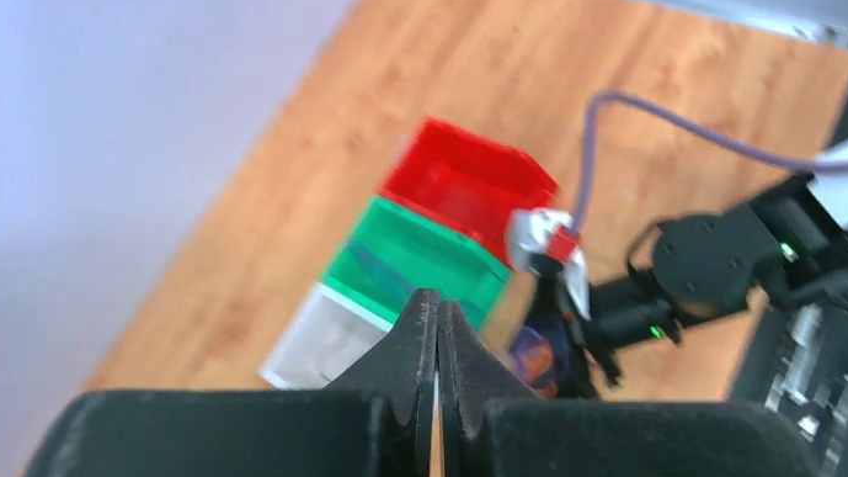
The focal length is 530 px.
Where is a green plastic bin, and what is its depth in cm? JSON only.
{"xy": [403, 254], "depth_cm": 68.3}
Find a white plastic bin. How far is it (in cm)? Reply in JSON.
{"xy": [334, 330], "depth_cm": 65.6}
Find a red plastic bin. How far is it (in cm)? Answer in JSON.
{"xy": [464, 178], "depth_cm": 70.5}
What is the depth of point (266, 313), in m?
0.695
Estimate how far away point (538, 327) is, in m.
0.465
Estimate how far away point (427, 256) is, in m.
0.675
